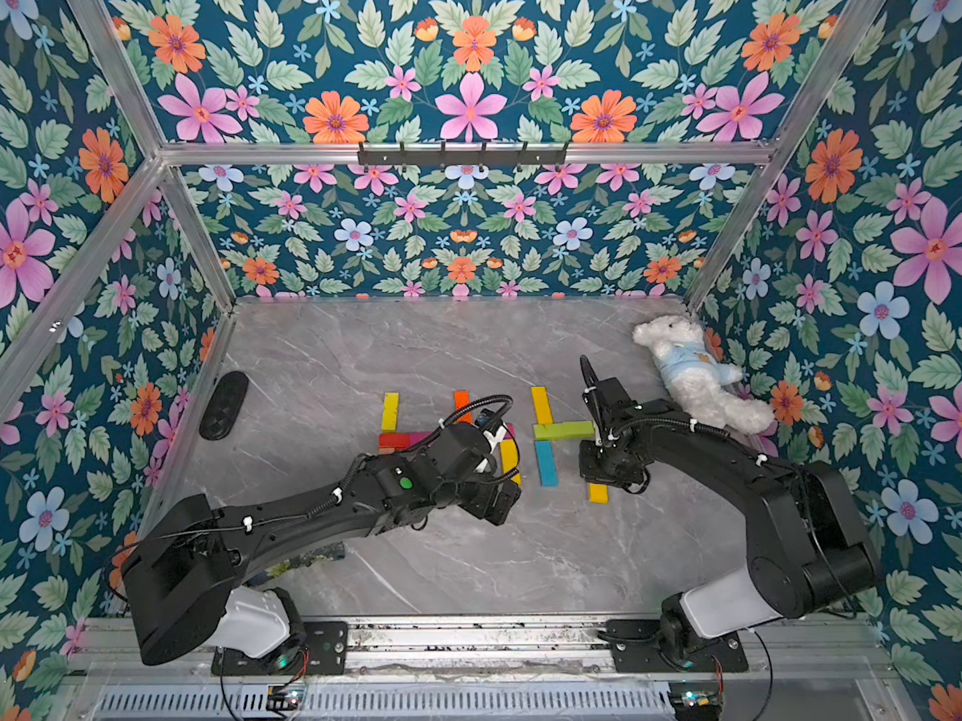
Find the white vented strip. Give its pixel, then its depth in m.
(645, 696), 0.713 m
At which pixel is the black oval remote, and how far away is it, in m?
(225, 406), 0.995 m
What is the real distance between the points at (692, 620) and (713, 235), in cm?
83.6
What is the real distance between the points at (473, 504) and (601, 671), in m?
0.326
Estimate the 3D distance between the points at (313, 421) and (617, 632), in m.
0.658
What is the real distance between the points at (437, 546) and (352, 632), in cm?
19.0
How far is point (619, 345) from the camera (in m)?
1.141
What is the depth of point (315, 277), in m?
1.213
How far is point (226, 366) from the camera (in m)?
1.104
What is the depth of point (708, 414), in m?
0.891
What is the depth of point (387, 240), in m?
1.130
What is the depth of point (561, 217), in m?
1.093
